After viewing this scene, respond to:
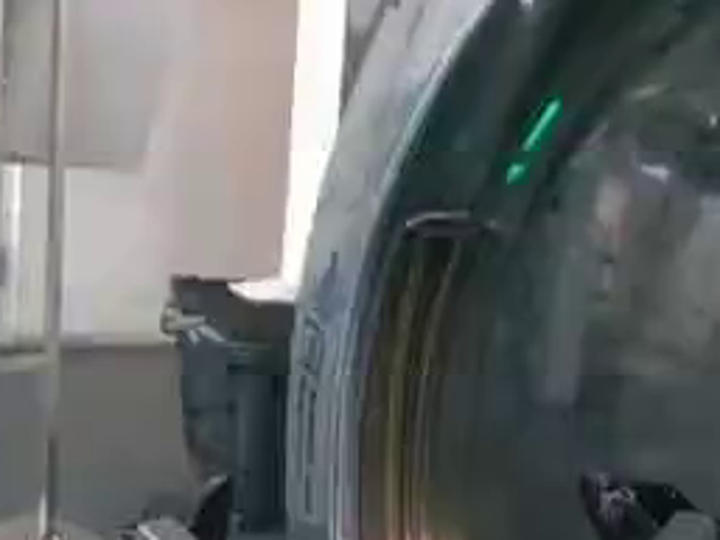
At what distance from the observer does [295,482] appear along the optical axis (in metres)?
0.441

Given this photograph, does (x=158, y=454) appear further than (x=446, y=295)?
Yes

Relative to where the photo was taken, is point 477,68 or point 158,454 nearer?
point 477,68

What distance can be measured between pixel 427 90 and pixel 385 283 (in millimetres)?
82

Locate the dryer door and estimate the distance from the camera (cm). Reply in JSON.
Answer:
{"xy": [404, 393], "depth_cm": 40.3}

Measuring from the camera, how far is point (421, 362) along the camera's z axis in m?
0.400

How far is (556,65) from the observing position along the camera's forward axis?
0.361 meters

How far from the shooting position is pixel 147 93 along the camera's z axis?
5.556 ft

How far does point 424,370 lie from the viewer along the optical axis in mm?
402

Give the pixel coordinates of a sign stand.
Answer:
(12,169)

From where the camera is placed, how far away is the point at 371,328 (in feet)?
1.280

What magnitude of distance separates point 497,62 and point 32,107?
1336 mm

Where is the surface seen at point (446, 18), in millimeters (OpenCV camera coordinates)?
(32, -93, 343)

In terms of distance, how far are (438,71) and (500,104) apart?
0.100ft

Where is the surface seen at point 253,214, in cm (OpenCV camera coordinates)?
(-40.8, -21.4, 358.7)

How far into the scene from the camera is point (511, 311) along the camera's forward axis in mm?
421

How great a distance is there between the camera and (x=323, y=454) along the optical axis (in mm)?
415

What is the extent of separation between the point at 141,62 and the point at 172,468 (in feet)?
3.114
